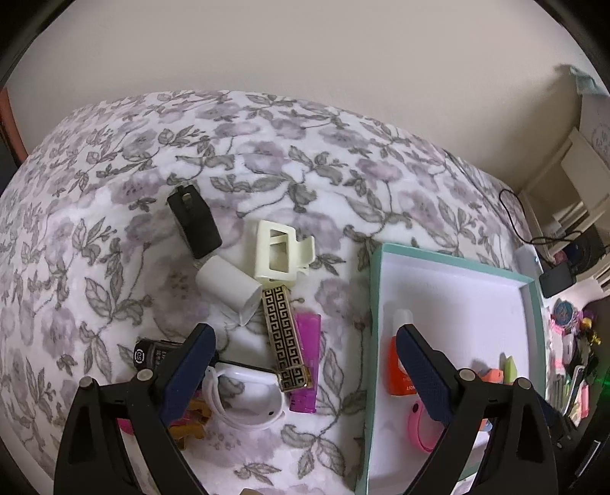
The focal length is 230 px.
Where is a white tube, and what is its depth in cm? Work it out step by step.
Location: (229, 286)
Edge pixels: (218, 300), (243, 272)
Apparent size = sqrt((243 - 218)^2 + (300 - 272)^2) = 38 px
True size ≈ 2.6 cm
Depth = focal length * true size / apparent size = 230 * 2.6 / 38 = 15.7 cm
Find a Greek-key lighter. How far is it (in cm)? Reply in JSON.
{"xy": [287, 339], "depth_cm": 16.0}
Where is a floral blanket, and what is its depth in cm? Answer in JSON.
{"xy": [114, 213], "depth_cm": 20.1}
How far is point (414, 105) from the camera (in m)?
0.332
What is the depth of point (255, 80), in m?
0.337
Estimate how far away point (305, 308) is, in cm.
19.4
